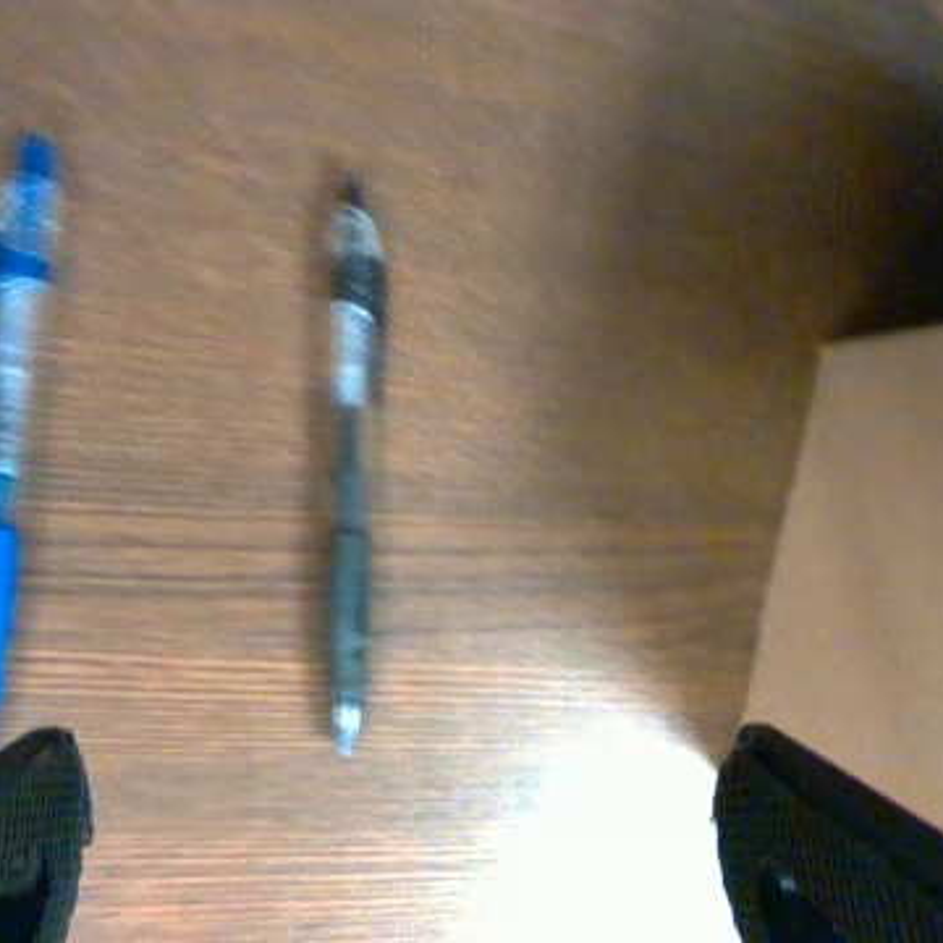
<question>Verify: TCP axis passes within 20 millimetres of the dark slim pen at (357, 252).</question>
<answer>No</answer>
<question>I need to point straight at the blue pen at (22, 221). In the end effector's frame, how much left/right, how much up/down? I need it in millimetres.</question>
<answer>Left by 87 millimetres / up by 40 millimetres</answer>
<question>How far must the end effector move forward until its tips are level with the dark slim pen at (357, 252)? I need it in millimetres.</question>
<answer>141 millimetres</answer>
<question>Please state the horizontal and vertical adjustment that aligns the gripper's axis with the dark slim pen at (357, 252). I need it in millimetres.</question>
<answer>Left by 14 millimetres / up by 29 millimetres</answer>
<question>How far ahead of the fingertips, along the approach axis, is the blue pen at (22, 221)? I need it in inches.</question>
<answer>4.9 inches</answer>
